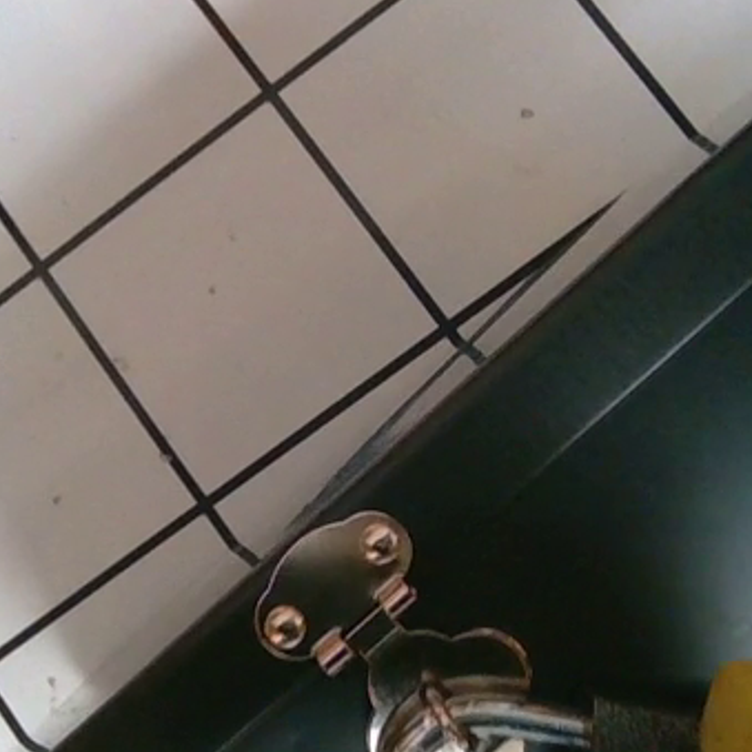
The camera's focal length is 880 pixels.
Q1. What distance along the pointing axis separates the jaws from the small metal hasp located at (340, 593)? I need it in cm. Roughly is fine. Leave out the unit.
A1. 2

